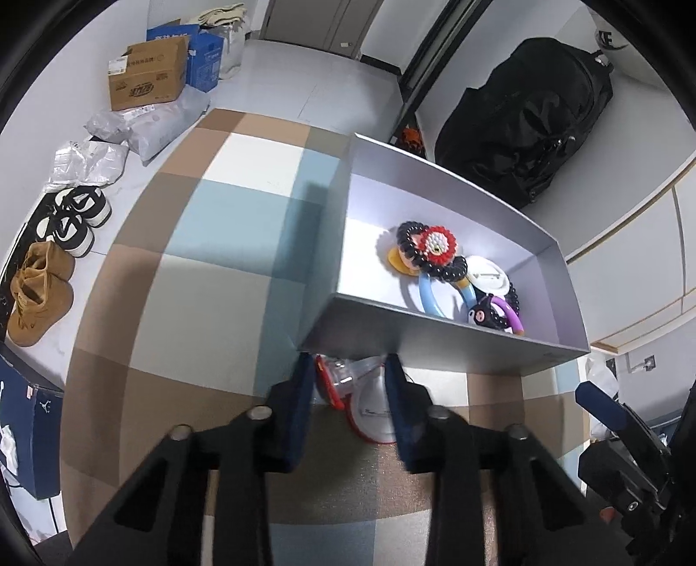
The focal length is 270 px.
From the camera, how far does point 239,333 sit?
12.0 centimetres

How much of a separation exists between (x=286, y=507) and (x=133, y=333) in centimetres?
10.9

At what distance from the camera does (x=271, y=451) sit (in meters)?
0.065

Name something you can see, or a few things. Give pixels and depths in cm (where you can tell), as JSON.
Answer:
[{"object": "big black bag", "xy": [527, 118], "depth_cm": 28.6}, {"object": "brown cardboard box", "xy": [146, 79]}, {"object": "checkered tablecloth", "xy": [209, 270], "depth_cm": 12.7}, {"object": "blue box", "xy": [205, 61]}]

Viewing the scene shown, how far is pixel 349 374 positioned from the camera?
0.120 m

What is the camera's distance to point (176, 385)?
0.099 m

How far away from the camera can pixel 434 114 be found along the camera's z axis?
0.946 m

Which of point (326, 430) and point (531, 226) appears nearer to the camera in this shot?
point (326, 430)

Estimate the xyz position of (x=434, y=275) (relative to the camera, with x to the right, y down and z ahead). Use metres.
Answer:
(0.048, -0.012, 0.142)

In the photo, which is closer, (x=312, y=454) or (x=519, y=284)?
(x=312, y=454)

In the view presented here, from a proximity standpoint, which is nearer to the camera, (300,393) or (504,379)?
(300,393)

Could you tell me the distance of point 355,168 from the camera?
0.138 m

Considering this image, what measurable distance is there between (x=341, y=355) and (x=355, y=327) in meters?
0.035

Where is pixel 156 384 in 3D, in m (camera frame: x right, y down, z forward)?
(-0.087, 0.040, 0.095)

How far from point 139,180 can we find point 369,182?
31.44 inches

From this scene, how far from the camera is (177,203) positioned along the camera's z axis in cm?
13.4

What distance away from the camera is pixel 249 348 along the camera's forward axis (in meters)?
0.119

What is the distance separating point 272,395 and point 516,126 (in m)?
0.489
